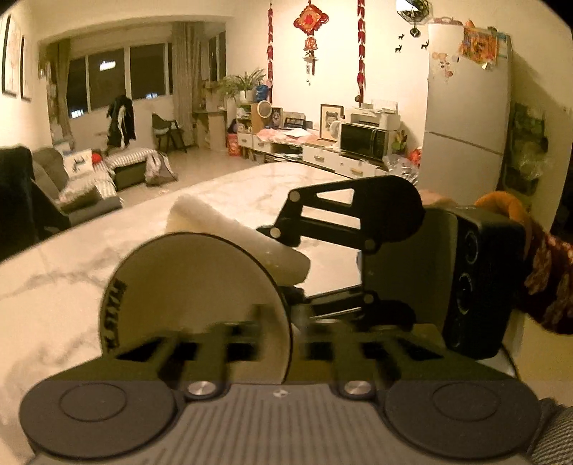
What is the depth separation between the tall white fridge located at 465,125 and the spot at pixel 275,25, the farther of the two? 1.44 m
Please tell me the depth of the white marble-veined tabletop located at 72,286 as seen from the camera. 0.27 m
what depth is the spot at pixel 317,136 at 2.91 m
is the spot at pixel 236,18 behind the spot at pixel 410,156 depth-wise yes
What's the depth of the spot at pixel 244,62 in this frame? 3.48 m
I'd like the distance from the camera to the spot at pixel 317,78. 2.69 m
